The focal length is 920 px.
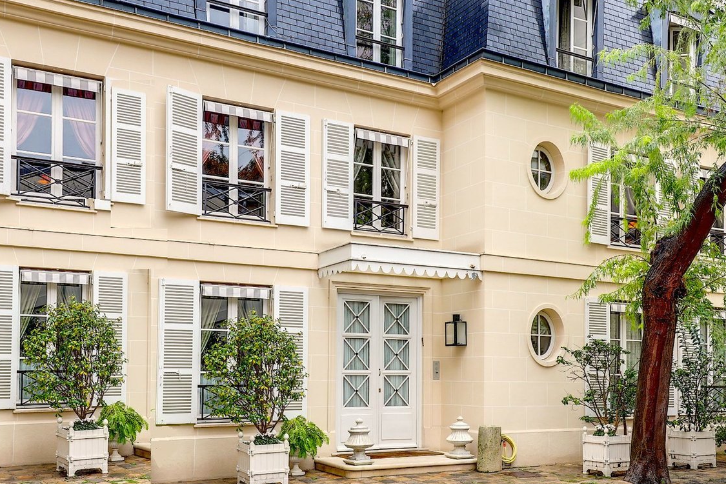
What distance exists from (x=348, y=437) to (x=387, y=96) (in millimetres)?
4590

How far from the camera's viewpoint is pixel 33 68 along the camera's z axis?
7.86 meters

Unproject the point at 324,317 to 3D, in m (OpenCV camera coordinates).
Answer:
(-0.48, 0.95, 11.95)

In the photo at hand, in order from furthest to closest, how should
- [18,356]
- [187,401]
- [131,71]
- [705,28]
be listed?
1. [131,71]
2. [705,28]
3. [187,401]
4. [18,356]

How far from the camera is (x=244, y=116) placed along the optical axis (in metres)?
11.6

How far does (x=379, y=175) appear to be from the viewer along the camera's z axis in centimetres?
1277

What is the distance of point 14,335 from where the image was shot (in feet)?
10.8

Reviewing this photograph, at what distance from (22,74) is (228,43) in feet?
13.3

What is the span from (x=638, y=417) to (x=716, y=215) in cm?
247

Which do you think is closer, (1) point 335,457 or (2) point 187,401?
(2) point 187,401

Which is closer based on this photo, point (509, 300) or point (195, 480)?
point (195, 480)

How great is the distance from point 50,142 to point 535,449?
31.1ft

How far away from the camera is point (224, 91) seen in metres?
11.5

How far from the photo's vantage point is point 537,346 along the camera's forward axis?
12.8m

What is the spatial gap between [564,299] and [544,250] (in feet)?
2.52

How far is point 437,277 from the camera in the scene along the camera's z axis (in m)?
12.3

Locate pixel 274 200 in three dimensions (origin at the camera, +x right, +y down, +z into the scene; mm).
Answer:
(-1106, -534, 11721)

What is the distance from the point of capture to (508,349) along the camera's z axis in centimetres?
1225

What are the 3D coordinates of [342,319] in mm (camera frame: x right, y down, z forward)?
(-249, 999, 12181)

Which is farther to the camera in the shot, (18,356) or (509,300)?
(509,300)

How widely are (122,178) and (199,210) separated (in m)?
3.57

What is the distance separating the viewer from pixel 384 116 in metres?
12.7

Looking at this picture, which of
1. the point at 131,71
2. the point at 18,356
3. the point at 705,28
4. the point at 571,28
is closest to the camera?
the point at 18,356
